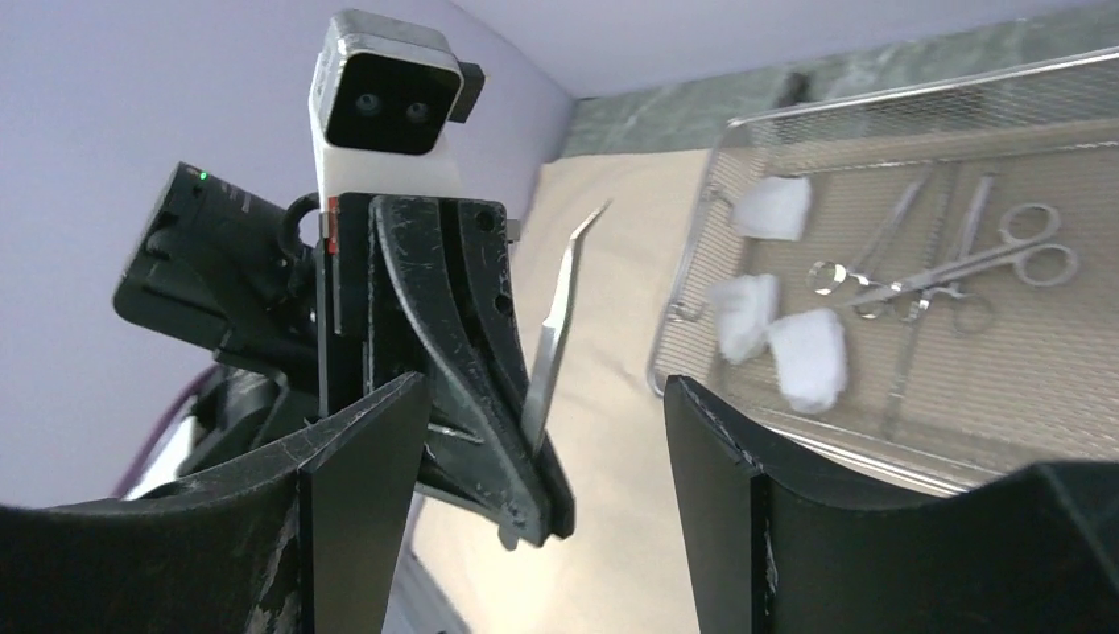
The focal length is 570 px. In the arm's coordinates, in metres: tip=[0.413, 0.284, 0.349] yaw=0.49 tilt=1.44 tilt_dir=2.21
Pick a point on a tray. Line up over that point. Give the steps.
Tray: pixel (961, 408)
Where the gripper would land: (977, 518)
Error right in the picture ≈ 0.011 m (measured in the arm's xy plane; from this camera angle, the point appears left of the landing spot)
Error up in the picture ≈ 0.065 m
Picture right, in the arm's axes = (cos(yaw), sin(yaw)) = (cos(0.49), sin(0.49)) = (0.882, 0.471)
Picture up, in the arm's axes = (-sin(yaw), cos(yaw)) = (-0.471, 0.882)
Move = error right × picture right + error up × picture up = 0.011 × (0.882, 0.471) + 0.065 × (-0.471, 0.882) = (-0.021, 0.063) m
Target = tip + move = (0.413, 0.284) + (-0.021, 0.063) = (0.392, 0.347) m
Distance to move = √((-0.021)² + 0.063²) = 0.066 m
Lined up already (within 0.02 m)? 0.066 ≥ 0.02, so no
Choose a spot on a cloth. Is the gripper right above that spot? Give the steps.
Cloth: pixel (743, 297)
Where the gripper would land: (977, 518)
Error right in the picture ≈ -0.115 m
Error up in the picture ≈ 0.194 m
Picture right, in the arm's axes = (cos(yaw), sin(yaw)) = (cos(0.49), sin(0.49)) = (0.882, 0.471)
Picture up, in the arm's axes = (-sin(yaw), cos(yaw)) = (-0.471, 0.882)
Move = error right × picture right + error up × picture up = -0.115 × (0.882, 0.471) + 0.194 × (-0.471, 0.882) = (-0.193, 0.117) m
Target = tip + move = (0.413, 0.284) + (-0.193, 0.117) = (0.220, 0.401) m
Distance to move = √((-0.193)² + 0.117²) = 0.226 m
Lined up (within 0.02 m)? 0.226 ≥ 0.02, so no
